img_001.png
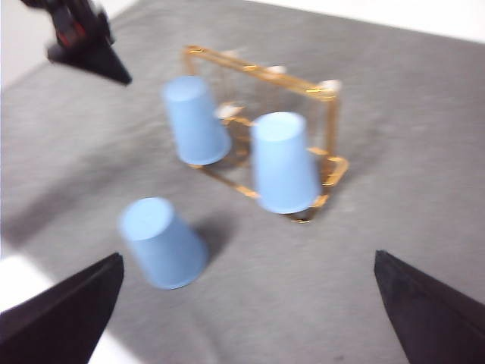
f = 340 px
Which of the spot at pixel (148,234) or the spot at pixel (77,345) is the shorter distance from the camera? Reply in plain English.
I'd say the spot at pixel (77,345).
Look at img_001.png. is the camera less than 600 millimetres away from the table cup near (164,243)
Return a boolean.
true
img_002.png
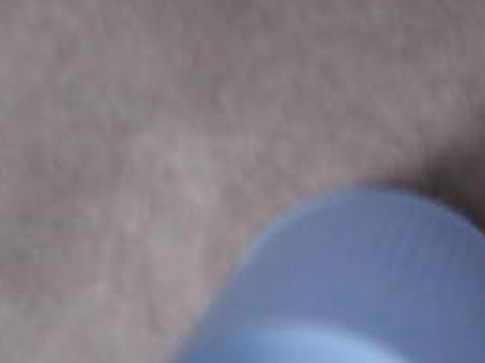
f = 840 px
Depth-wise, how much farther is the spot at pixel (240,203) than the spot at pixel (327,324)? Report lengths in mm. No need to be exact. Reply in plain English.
Just about 112 millimetres.
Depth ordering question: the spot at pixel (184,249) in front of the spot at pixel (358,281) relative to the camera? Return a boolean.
false
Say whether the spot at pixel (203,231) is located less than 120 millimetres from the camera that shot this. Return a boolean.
false
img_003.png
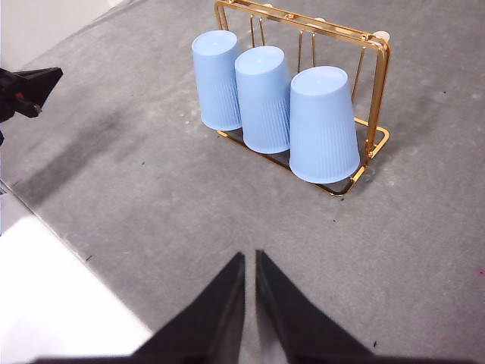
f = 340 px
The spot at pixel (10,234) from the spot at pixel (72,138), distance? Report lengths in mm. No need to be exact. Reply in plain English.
Best guess: 184 millimetres.
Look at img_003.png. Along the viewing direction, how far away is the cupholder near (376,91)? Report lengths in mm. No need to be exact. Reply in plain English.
The cupholder near (376,91) sits about 360 millimetres away.
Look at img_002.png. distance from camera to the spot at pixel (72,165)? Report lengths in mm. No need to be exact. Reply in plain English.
239 millimetres.
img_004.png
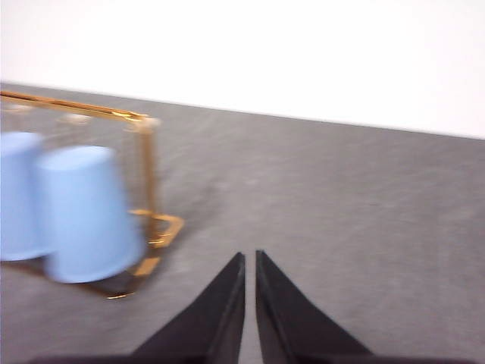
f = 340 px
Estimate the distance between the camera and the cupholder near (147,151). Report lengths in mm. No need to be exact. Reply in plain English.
It's about 335 millimetres away.
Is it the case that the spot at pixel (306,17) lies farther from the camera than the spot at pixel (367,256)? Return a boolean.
true
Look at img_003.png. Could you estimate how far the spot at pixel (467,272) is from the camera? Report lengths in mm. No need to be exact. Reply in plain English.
Roughly 347 millimetres from the viewpoint.
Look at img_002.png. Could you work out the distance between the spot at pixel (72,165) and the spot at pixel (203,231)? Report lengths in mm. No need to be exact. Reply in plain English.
Just about 41 millimetres.
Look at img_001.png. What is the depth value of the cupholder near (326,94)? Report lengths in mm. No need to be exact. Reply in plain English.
About 375 millimetres.
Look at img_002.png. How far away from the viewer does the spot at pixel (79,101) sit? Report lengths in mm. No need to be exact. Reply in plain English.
It's 237 millimetres away.
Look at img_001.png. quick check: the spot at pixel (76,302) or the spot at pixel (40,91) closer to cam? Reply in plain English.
The spot at pixel (76,302) is nearer.
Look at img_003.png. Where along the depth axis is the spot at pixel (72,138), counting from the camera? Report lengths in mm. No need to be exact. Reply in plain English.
Somewhere near 589 millimetres.
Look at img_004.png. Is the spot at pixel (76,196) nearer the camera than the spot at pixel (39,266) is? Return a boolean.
true
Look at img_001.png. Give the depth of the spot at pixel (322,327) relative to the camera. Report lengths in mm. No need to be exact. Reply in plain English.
About 387 millimetres.
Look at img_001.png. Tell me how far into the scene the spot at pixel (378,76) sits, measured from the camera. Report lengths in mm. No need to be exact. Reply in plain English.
Looks like 636 millimetres.
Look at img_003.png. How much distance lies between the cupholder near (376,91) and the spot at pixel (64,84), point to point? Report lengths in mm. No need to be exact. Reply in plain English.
About 618 millimetres.
